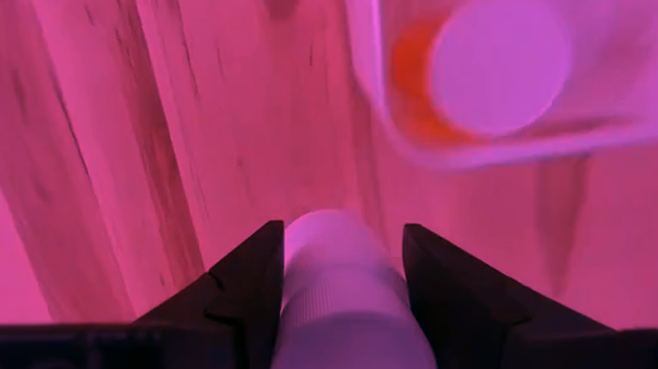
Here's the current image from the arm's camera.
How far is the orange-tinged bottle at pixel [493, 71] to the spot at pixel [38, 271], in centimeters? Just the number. 23.2
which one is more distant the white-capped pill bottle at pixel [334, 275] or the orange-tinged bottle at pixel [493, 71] orange-tinged bottle
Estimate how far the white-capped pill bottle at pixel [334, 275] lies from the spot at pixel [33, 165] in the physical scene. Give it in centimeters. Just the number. 18.1
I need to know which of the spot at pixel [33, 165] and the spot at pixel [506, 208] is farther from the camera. spot at pixel [506, 208]
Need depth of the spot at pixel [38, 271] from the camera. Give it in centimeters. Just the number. 20.6
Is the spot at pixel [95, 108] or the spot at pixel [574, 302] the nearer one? spot at pixel [95, 108]
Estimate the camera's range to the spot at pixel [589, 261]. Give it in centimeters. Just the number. 23.7
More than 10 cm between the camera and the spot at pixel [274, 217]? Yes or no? yes
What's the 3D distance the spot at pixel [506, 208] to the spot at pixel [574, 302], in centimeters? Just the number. 7.7
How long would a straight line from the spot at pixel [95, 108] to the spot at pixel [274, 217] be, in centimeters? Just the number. 10.0
